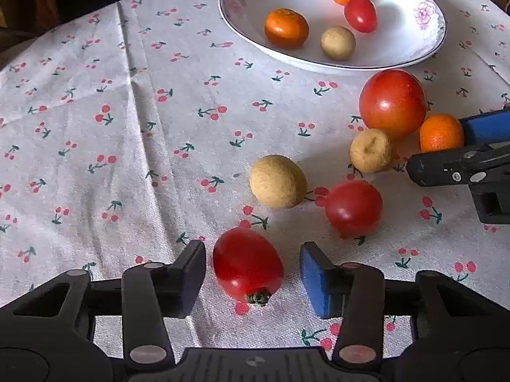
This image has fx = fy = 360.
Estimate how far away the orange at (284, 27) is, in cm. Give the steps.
Real size ~ 3.3 cm
Opposite edges: (265, 20), (307, 37)
Apparent size = sqrt((307 - 265)**2 + (37 - 20)**2) = 45 px
Distance from the camera = focal length * real size / apparent size = 360 * 3.3 / 45 = 26.4 cm
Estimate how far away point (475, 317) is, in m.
0.064
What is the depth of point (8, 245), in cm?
17.2
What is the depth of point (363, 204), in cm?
16.5
